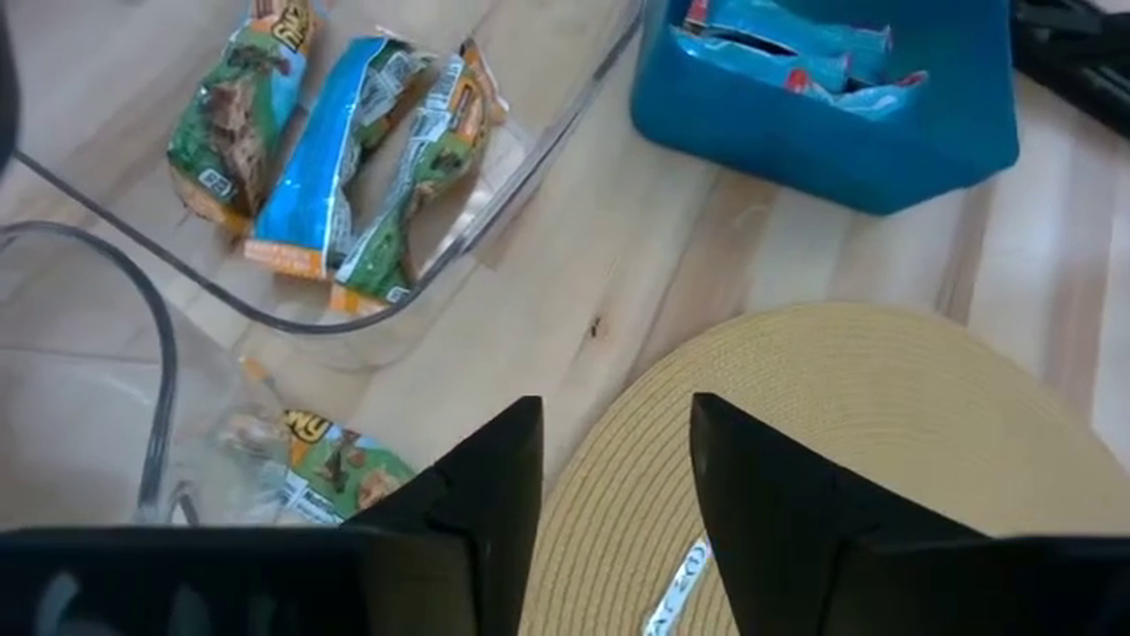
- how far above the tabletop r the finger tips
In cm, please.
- Approximately 14.1 cm.
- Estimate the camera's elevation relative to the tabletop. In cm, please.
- Approximately 24.6 cm.
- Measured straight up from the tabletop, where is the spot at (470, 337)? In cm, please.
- Approximately 0.0 cm.
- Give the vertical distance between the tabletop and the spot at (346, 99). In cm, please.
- Approximately 3.3 cm.
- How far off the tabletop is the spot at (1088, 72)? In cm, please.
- Approximately 1.9 cm.
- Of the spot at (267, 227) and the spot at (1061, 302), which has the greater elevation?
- The spot at (267, 227).
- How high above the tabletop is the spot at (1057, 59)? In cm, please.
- Approximately 1.8 cm.
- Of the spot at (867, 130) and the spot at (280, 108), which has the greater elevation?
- The spot at (867, 130).
